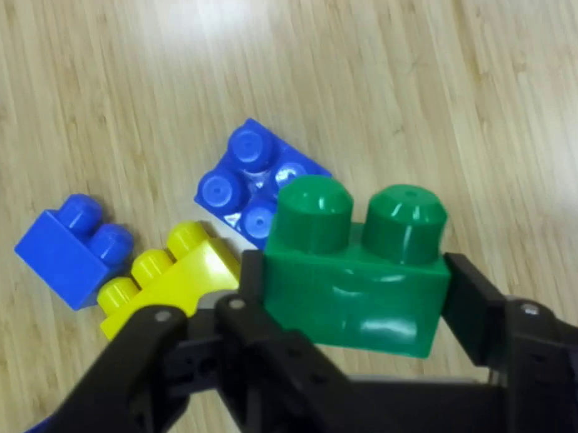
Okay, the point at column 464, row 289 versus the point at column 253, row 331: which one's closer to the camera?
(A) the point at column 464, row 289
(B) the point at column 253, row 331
(B) the point at column 253, row 331
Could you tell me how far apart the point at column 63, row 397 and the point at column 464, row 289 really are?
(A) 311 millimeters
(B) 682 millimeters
(A) 311 millimeters
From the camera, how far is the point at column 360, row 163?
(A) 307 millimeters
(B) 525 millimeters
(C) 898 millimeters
(A) 307 millimeters
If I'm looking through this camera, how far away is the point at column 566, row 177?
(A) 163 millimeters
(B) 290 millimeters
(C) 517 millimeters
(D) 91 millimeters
(B) 290 millimeters
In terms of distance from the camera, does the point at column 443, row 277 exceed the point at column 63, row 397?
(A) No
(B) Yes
(A) No
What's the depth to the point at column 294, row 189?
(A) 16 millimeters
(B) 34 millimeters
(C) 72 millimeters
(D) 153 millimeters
(D) 153 millimeters
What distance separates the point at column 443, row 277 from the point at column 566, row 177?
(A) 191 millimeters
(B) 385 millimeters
(A) 191 millimeters
